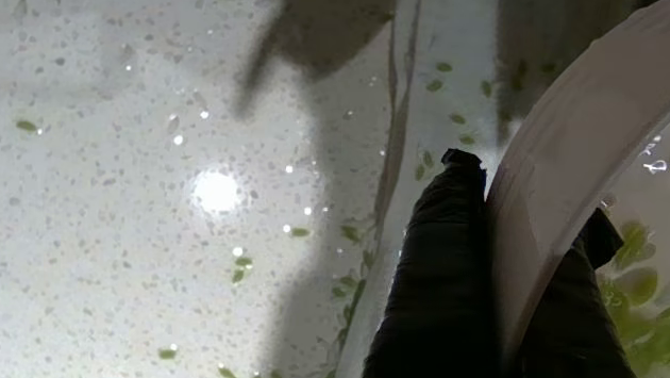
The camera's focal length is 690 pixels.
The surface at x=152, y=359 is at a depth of 14.8 in.
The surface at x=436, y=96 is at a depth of 14.4 in.
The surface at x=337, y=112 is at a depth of 14.3 in.
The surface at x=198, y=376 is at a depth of 15.0 in.
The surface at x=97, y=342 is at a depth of 14.6 in.
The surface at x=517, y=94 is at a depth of 14.4 in.
